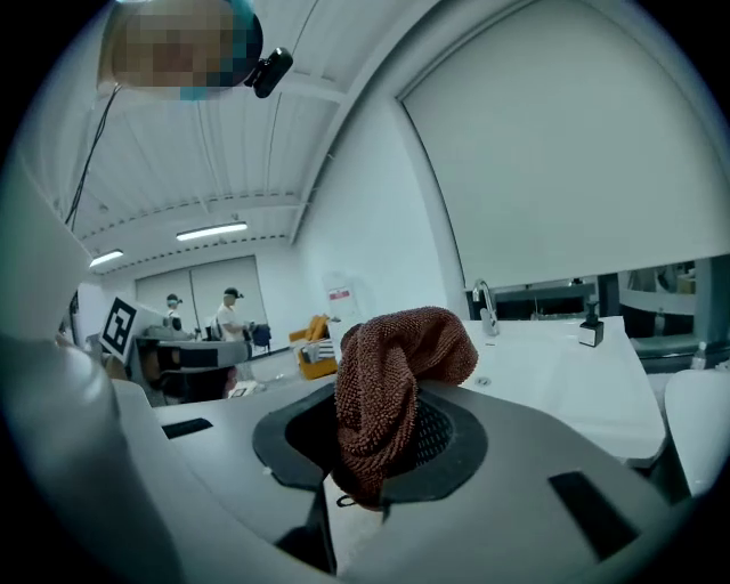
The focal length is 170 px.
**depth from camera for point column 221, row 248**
The picture puts point column 221, row 248 at a depth of 11.5 feet.

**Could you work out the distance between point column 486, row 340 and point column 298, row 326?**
The distance of point column 486, row 340 from point column 298, row 326 is about 13.9 feet.

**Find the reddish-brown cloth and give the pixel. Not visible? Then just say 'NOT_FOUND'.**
column 388, row 365

